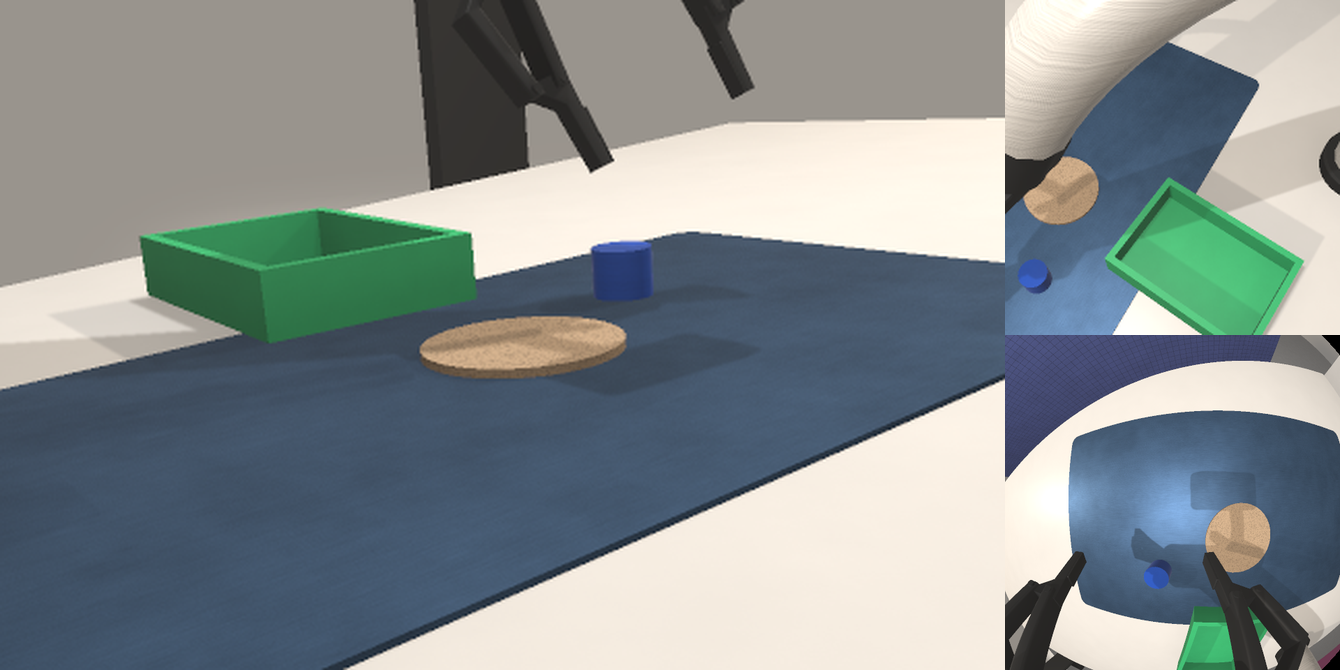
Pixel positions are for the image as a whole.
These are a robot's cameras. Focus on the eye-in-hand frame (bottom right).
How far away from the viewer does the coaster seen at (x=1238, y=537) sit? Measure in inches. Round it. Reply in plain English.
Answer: The coaster seen at (x=1238, y=537) lies at roughly 6 inches from the camera.
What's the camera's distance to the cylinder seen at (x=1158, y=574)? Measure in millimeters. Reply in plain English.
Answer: The cylinder seen at (x=1158, y=574) lies at roughly 155 millimeters from the camera.
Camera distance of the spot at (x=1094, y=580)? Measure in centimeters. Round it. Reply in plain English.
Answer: The spot at (x=1094, y=580) sits 19 centimeters from the camera.
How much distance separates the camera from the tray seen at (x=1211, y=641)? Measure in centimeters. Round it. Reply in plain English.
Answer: Relative to the camera, the tray seen at (x=1211, y=641) sits at a depth of 16 centimeters.
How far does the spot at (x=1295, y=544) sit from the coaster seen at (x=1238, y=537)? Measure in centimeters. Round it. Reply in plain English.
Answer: The estimated distance from the spot at (x=1295, y=544) to the coaster seen at (x=1238, y=537) is 10 centimeters.
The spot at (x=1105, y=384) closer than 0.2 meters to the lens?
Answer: No
